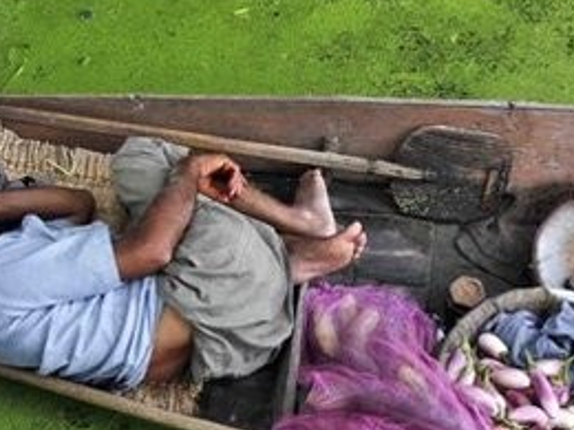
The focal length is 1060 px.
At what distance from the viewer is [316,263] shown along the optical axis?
251 centimetres

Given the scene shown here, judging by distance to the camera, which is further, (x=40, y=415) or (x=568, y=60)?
(x=568, y=60)

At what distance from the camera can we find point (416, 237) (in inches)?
106

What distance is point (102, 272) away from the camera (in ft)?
7.56

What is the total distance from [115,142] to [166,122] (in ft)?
0.56

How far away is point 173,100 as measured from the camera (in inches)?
105

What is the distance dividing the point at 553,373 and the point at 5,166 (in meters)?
1.47

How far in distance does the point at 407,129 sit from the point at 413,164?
0.09 meters

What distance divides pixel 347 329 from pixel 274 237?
285 mm

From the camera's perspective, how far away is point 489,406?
2.18 m

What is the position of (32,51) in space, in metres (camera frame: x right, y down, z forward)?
(-0.76, -0.48, 3.25)

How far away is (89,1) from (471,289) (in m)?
1.59

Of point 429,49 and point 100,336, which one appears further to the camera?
point 429,49

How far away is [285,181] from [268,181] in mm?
46

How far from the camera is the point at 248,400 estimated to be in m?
2.46

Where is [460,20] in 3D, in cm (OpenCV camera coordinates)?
(52, -58, 321)

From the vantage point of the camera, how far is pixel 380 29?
3214 mm

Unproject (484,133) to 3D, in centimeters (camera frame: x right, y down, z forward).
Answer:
(47, -19, 256)

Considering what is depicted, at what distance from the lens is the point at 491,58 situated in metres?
3.11

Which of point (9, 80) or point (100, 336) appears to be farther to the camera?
point (9, 80)

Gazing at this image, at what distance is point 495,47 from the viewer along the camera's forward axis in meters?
3.14
